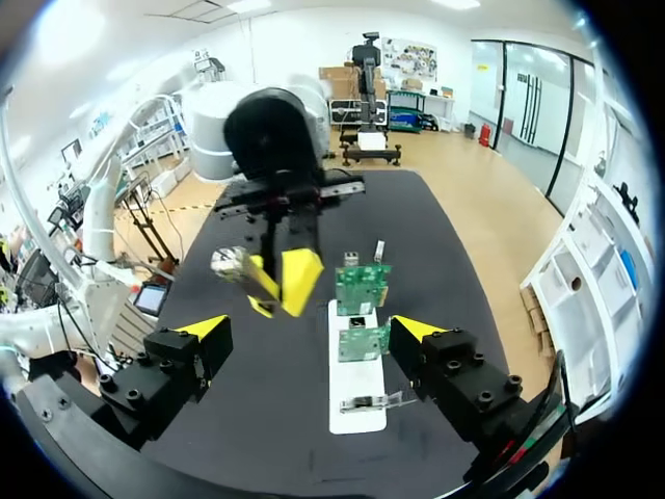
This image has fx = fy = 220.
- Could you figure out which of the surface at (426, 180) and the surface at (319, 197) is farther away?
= surface at (426, 180)
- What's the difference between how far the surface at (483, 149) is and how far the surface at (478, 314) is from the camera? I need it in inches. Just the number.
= 99.6
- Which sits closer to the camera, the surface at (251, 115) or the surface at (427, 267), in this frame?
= surface at (251, 115)
